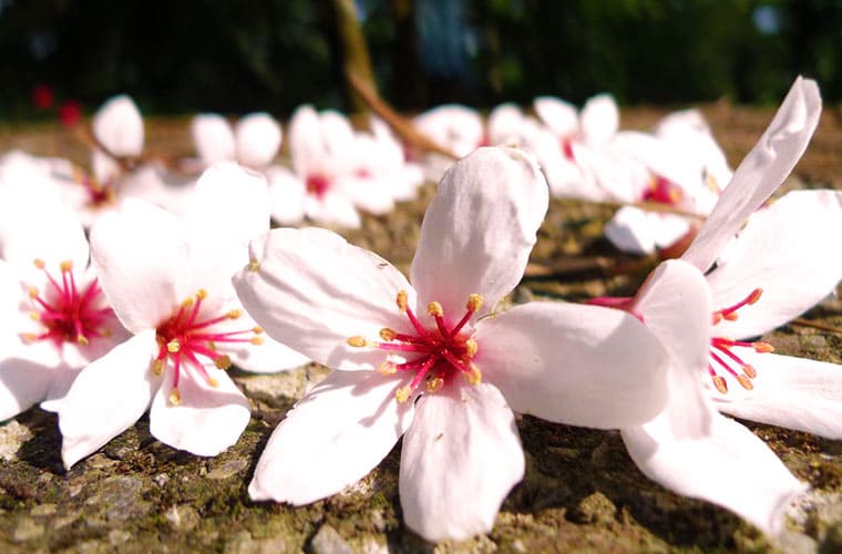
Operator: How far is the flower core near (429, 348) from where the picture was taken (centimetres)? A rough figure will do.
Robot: About 13 cm from the camera.
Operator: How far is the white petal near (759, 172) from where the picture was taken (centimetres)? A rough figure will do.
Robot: About 12 cm from the camera.
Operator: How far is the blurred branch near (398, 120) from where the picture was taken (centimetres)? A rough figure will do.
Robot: About 24 cm from the camera.
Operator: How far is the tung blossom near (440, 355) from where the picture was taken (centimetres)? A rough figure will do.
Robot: About 13 cm from the camera.
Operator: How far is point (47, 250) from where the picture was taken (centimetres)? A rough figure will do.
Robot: About 15 cm from the camera.
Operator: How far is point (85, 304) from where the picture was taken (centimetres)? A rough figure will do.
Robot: About 15 cm from the camera.
